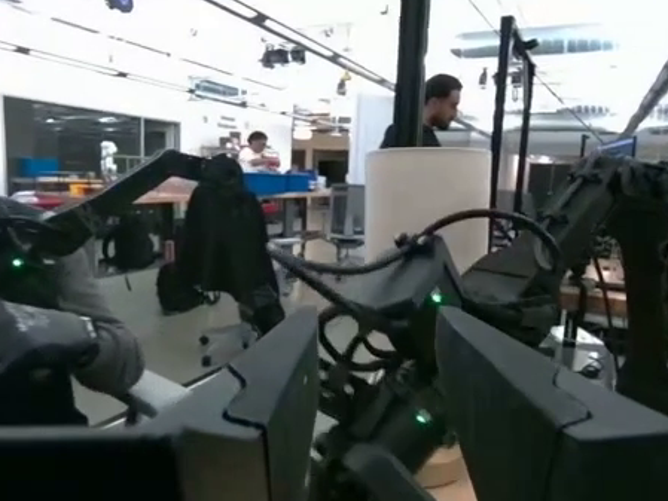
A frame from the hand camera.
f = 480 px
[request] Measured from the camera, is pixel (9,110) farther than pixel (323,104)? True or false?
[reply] false
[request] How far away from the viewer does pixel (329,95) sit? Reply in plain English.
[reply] Maybe 5.39 metres.
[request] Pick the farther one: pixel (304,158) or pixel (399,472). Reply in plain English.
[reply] Pixel (304,158) is further.
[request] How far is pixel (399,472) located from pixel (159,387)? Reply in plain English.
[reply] 0.80 metres or so.
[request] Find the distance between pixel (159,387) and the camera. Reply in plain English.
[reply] It's 0.98 metres away.
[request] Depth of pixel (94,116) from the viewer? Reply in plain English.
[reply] 4.78 metres, roughly.
